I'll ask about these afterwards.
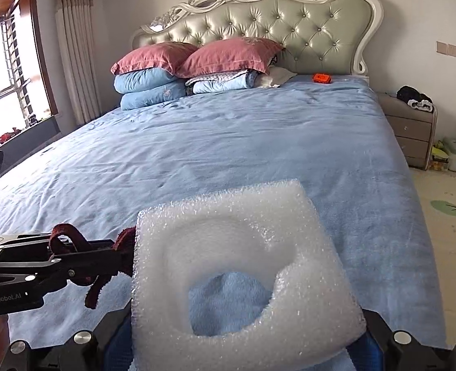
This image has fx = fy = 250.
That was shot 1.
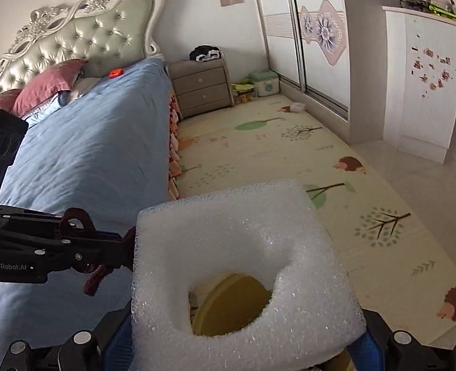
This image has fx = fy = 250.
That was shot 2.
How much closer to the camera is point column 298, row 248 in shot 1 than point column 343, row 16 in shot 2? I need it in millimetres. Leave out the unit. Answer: 795
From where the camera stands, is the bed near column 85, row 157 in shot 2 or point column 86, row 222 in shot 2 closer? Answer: point column 86, row 222 in shot 2
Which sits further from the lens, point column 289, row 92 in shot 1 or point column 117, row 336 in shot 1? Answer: point column 289, row 92 in shot 1
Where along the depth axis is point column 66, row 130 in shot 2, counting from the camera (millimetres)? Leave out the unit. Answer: 690
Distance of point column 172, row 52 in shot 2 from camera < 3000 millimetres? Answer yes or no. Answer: Yes
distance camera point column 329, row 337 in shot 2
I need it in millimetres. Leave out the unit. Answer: 68
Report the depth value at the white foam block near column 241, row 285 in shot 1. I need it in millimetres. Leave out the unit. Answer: 236
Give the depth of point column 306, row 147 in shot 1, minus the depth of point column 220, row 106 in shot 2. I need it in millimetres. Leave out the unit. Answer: -1377
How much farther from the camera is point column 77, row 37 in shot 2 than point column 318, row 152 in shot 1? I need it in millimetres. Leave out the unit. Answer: 1042
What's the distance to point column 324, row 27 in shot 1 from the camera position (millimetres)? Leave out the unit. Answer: 1392
